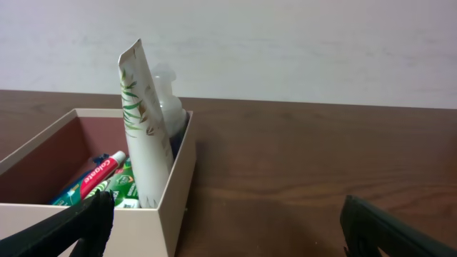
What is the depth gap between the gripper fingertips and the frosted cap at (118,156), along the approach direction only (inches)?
~9.7 in
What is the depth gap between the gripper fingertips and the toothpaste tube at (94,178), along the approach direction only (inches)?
~7.8 in
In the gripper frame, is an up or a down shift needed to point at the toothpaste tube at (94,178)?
down
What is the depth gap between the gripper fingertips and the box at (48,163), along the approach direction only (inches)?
~7.4 in
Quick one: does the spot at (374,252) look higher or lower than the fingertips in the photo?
lower
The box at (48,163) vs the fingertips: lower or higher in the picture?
higher
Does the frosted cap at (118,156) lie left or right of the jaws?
left
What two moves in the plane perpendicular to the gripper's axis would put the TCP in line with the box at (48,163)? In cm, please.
left by 24.3 cm / down by 10.2 cm
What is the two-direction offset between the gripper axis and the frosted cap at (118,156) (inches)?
left by 6.9 in / down by 5.0 in
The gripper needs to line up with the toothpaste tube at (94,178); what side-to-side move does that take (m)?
left by 0.192 m
